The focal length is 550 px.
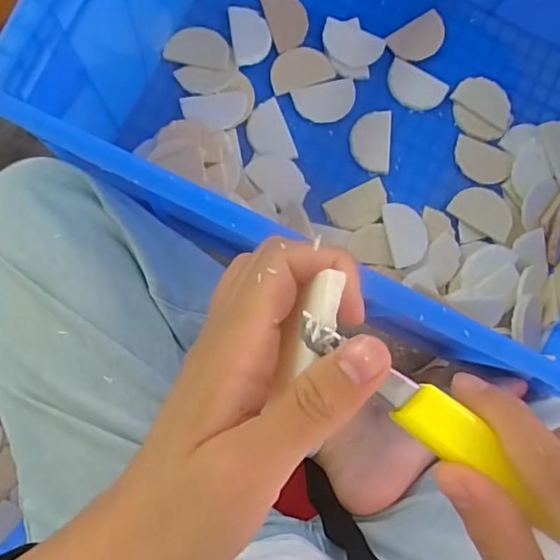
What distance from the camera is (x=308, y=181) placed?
0.583m

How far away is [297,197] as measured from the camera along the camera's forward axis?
572mm

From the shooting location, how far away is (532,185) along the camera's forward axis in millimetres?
583

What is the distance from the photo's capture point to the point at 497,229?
584 millimetres

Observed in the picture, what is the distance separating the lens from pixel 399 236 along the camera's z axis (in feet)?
1.886

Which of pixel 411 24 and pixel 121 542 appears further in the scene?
pixel 411 24

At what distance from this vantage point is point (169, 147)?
53.5cm

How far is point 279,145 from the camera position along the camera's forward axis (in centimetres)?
58.5

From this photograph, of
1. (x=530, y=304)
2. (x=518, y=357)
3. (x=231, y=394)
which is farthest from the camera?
(x=530, y=304)

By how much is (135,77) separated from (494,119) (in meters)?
0.379

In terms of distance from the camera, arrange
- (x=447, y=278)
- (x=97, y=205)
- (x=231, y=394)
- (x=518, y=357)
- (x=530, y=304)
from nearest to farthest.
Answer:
(x=231, y=394), (x=518, y=357), (x=97, y=205), (x=530, y=304), (x=447, y=278)

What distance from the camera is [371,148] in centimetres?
58.9

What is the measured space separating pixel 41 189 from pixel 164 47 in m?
0.237

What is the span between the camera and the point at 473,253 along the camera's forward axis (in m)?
0.573

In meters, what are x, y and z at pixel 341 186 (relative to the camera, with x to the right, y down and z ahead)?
(0.065, -0.100, 0.586)

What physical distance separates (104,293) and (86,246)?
3.8cm

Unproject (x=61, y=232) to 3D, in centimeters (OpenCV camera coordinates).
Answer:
(-16.2, -3.5, 40.9)

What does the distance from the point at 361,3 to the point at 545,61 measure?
0.216 meters

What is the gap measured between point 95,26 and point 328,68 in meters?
0.258

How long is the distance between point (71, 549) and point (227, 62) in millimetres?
509

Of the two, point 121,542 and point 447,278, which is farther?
point 447,278

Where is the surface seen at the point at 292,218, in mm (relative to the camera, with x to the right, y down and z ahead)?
(12, -62, 557)
